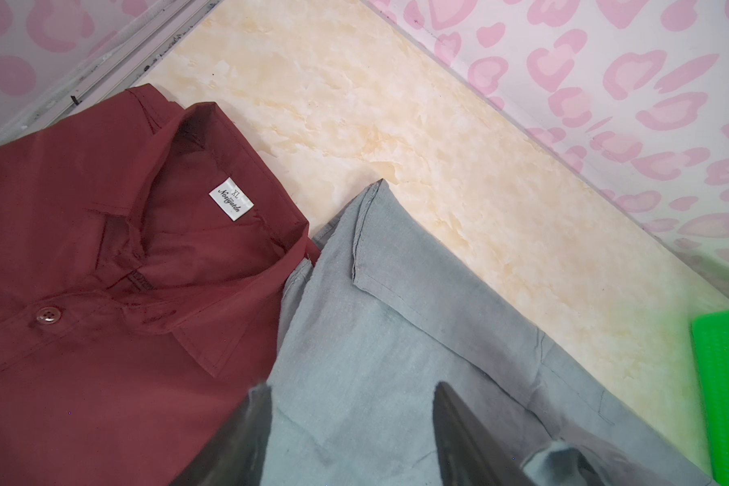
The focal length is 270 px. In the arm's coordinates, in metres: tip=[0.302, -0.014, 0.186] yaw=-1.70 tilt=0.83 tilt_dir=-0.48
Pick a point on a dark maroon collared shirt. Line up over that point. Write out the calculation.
Dark maroon collared shirt: pixel (77, 379)
Spot straight below the gripper: (290, 364)
Gap right in the image ≈ -0.136 m
Gap up in the image ≈ -0.005 m
Image right, in the arm's axes = (cos(yaw), sin(yaw)) = (cos(-1.70), sin(-1.70)) = (-0.129, -0.992)
Image up, in the arm's axes = (-sin(yaw), cos(yaw)) = (0.992, -0.129)
Move = gap right · image right + gap up · image up = -0.136 · (-0.129, -0.992) + (-0.005) · (0.992, -0.129) = (0.013, 0.136) m
Target = tip + move = (0.302, -0.014) + (0.013, 0.136) = (0.315, 0.122) m
Length of the move = √(0.013² + 0.136²) = 0.137 m
Lined up already (within 0.02 m)? 0.137 ≥ 0.02, so no
